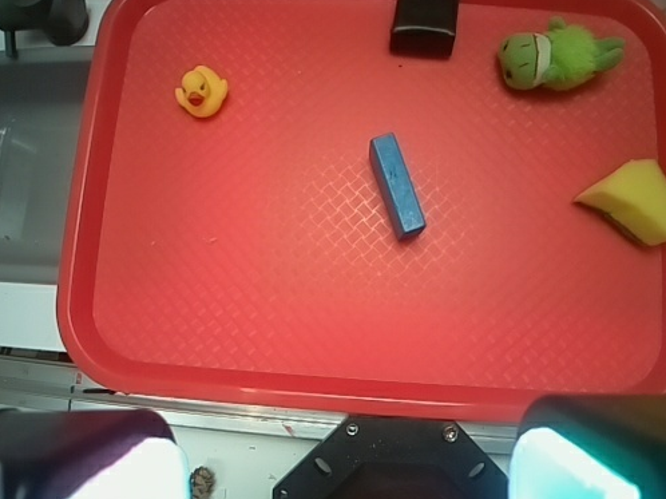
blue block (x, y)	(x=396, y=185)
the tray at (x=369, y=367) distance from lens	12 inches
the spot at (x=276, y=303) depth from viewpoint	12 inches
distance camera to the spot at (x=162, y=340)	12 inches
